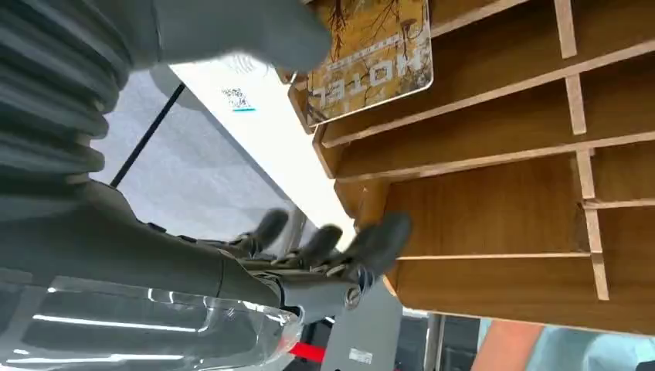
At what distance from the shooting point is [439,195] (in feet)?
0.622

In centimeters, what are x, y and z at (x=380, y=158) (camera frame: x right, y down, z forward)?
(2.5, -1.4, 16.1)

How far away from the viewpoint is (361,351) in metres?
0.975

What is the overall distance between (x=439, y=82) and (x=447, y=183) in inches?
2.96

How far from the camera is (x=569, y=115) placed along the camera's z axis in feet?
0.388

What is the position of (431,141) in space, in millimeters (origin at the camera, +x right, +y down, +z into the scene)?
(46, -21, 149)

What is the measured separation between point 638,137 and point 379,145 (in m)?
0.095

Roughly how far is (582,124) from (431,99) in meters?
0.050

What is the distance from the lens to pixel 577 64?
3.90 inches

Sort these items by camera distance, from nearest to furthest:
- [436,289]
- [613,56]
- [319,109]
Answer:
[613,56], [319,109], [436,289]

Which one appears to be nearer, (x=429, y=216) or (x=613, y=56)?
(x=613, y=56)

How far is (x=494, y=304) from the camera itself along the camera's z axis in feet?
0.552

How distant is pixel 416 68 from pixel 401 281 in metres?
0.137

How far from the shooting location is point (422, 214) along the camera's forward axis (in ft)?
0.621

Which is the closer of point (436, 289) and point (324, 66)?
point (324, 66)

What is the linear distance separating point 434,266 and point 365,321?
35.62 inches

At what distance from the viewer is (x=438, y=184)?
0.636ft

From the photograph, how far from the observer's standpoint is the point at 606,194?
0.121m

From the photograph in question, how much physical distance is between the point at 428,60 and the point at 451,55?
0.033 metres

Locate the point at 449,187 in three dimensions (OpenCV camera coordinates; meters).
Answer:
(0.069, 0.000, 0.188)

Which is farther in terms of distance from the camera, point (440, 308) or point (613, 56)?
point (440, 308)

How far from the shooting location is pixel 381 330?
1004 mm

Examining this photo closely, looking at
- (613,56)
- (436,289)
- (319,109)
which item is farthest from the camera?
(436,289)
